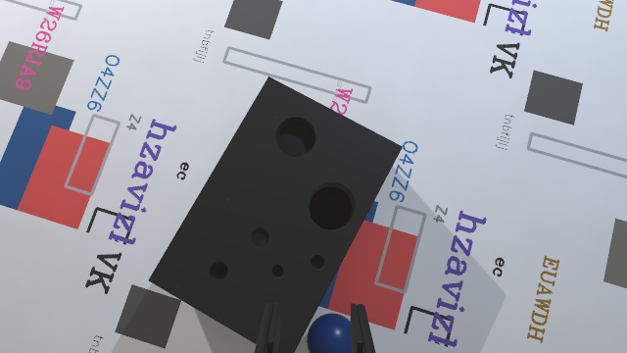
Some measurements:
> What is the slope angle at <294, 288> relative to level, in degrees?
0°.
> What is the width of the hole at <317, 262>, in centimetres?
1.0 centimetres.
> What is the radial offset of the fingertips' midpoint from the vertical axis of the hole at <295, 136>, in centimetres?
9.7 centimetres.
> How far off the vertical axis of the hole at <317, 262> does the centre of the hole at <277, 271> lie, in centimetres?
2.9 centimetres.
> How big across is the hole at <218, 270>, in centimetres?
1.3 centimetres.
